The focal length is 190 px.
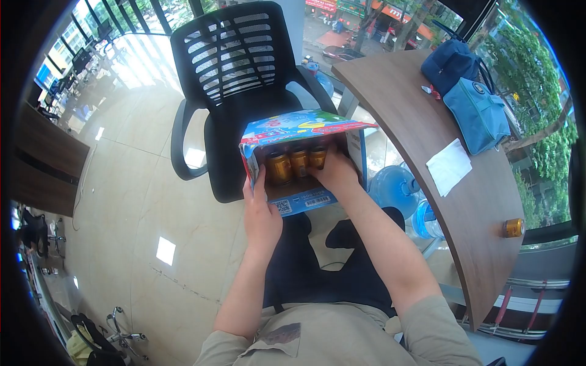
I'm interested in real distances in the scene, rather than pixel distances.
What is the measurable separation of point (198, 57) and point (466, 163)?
3.113 ft

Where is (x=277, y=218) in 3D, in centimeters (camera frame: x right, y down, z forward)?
(-4.2, 6.8, 38.5)

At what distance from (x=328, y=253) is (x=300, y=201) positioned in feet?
2.22

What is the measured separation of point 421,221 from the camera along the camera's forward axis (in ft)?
3.21

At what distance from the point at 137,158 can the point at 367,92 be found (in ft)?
5.43

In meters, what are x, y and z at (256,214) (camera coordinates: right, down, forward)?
(-0.080, 0.057, 0.360)

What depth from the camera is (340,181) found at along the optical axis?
1.332ft

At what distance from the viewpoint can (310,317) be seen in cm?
33.1

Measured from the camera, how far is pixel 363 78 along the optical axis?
41.9 cm

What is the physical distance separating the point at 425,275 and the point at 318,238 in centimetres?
77.4

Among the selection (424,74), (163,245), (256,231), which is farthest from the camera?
(163,245)

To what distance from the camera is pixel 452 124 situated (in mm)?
402

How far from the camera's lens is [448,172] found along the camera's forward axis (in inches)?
14.27

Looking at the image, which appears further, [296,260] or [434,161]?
[296,260]

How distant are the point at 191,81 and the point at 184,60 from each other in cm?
9.4

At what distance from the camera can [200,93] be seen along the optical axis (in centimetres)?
60.0

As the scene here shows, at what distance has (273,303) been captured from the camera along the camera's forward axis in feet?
1.39

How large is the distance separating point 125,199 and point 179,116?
1.14 metres

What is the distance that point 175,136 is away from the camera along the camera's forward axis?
0.55 m

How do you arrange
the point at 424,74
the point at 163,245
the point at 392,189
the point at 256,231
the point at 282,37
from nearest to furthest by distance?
the point at 256,231 → the point at 424,74 → the point at 282,37 → the point at 392,189 → the point at 163,245

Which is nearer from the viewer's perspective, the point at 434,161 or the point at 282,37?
the point at 434,161

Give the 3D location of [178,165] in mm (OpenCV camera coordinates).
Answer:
(-418, -71, 559)
